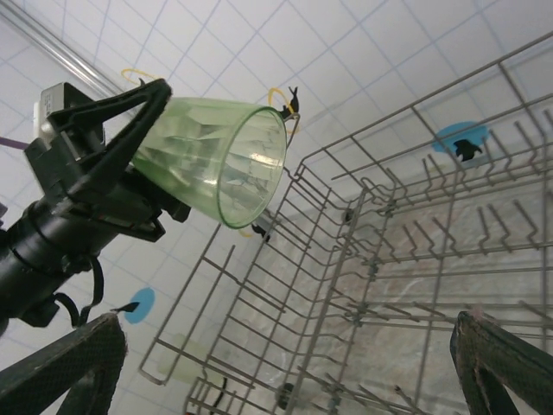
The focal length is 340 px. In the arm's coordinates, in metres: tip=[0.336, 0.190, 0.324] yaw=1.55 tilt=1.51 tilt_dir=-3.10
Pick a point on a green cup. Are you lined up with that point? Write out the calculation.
Green cup: pixel (213, 153)
Where the gripper would land if it went straight down: below the image
Gap right in the image: about -0.023 m
Gap up in the image: about 0.117 m
Image right, in the arm's axes = (cos(yaw), sin(yaw)) = (cos(1.55), sin(1.55)) = (0.021, 1.000)
Image up, in the arm's axes = (-sin(yaw), cos(yaw)) = (-1.000, 0.021)
Move = gap right * image right + gap up * image up = -0.023 * (0.021, 1.000) + 0.117 * (-1.000, 0.021) = (-0.117, -0.021) m
Target = tip + move = (0.336, 0.190) + (-0.117, -0.021) = (0.219, 0.169) m
Distance to move = sqrt((-0.117)^2 + (-0.021)^2) = 0.119 m
Lined up (within 0.02 m)? 0.119 >= 0.02, so no
